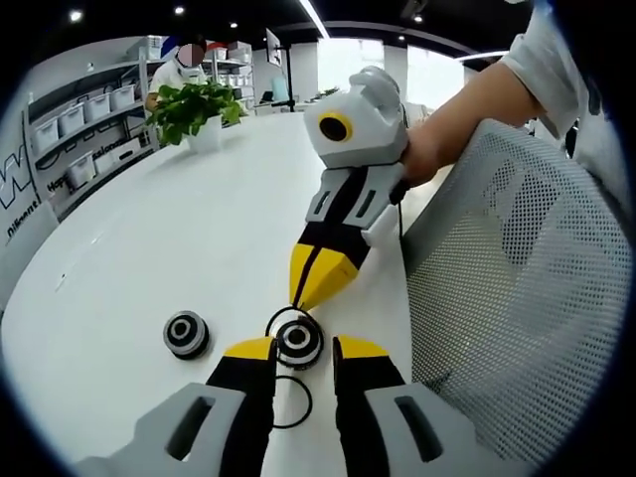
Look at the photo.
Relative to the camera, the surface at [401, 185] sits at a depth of 0.151 m.
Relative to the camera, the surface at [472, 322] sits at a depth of 0.135 m.
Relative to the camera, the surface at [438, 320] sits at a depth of 0.173 m.
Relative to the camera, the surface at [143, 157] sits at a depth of 1.770 m.
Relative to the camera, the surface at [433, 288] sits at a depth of 0.198 m.
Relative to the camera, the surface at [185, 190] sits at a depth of 0.393 m.
